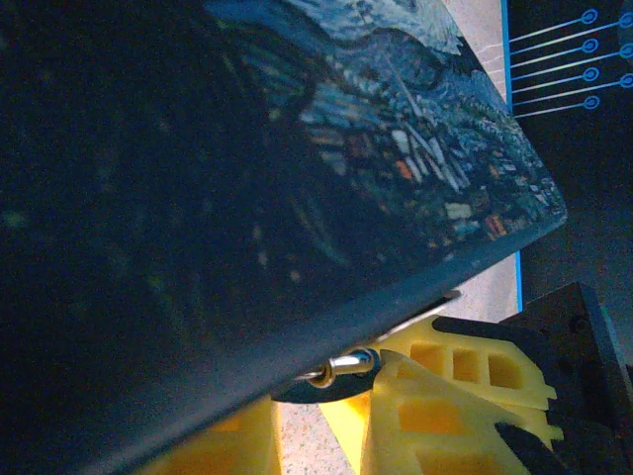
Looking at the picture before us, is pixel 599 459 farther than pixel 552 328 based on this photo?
No

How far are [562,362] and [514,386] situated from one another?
0.093 ft

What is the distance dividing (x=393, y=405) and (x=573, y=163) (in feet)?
1.96

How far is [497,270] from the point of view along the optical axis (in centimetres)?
48.5

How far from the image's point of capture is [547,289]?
0.58 metres

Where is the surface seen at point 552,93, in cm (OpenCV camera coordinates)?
(33.6, -20.4, 54.3)

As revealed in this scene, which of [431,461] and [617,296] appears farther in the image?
[617,296]

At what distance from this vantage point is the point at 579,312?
5.37 inches

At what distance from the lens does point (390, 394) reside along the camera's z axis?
2.79 inches

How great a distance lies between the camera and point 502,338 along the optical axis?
12.4cm

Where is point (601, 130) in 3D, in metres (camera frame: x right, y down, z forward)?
(0.384, -0.144, 0.512)

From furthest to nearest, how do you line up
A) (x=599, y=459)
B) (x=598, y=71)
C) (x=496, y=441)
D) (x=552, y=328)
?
(x=598, y=71) → (x=552, y=328) → (x=599, y=459) → (x=496, y=441)

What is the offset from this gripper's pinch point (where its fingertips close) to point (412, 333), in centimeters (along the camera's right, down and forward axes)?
(2.9, -0.3, 2.9)

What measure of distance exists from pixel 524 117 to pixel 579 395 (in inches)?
21.74

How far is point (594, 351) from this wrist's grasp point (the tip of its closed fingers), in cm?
9.7

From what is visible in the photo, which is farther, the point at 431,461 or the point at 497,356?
the point at 497,356

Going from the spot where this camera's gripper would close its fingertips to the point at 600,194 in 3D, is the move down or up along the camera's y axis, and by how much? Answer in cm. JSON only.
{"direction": "up", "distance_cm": 9.2}

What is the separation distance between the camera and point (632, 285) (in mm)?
513

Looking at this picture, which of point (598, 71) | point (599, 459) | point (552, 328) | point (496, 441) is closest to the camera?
point (496, 441)

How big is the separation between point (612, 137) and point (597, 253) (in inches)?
6.24

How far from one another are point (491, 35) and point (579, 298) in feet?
1.45

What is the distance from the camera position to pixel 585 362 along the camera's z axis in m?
0.13

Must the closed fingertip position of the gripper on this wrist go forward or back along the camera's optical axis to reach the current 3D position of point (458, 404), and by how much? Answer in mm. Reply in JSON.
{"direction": "back", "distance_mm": 26}

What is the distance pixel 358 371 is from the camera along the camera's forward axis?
8.2 centimetres

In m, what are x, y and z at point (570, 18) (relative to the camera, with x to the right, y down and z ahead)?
(0.345, -0.297, 0.518)

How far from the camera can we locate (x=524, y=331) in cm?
12.7
